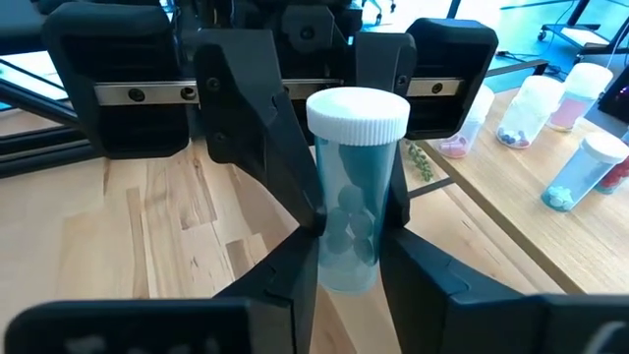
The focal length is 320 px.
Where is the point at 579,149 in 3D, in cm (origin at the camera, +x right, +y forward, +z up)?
(18.6, 22.7, 2.0)

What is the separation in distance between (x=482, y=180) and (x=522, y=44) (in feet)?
11.05

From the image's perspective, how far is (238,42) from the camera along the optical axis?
11.7 cm

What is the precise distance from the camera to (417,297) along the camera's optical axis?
0.07m

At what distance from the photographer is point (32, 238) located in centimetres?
37.0

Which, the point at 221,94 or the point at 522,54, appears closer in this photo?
the point at 221,94

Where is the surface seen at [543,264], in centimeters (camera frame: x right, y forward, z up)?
(16.0, 22.7, -6.2)

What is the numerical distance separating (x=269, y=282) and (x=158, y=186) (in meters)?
0.43

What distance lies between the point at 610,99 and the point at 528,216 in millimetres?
2751

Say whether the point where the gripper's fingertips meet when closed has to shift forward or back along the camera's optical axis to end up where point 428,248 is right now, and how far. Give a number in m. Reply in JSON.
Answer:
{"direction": "back", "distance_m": 0.027}

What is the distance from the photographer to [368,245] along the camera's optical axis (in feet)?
0.33

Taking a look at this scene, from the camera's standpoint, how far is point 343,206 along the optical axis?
0.311ft

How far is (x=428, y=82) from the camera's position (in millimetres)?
158

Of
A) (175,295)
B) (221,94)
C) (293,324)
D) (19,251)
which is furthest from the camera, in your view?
(19,251)

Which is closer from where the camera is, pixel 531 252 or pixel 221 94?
pixel 221 94

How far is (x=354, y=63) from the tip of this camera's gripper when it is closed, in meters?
0.07

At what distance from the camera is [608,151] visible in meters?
0.21

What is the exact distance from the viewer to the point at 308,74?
0.15 meters

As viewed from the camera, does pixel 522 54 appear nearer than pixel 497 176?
No

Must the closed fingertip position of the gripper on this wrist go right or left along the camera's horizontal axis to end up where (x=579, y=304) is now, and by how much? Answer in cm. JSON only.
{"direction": "right", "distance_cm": 1.8}

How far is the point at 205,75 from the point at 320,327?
0.912 ft

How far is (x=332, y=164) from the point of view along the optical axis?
0.09 metres

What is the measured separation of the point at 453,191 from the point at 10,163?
621 mm

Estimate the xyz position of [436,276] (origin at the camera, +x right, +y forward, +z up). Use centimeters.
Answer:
(2.4, 6.6, -2.1)

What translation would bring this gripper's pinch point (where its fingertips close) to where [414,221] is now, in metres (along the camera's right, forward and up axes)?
(0.113, 0.311, -0.040)

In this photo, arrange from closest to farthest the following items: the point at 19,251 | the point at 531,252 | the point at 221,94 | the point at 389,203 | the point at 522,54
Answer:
the point at 389,203
the point at 221,94
the point at 531,252
the point at 19,251
the point at 522,54

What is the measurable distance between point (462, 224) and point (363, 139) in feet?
1.28
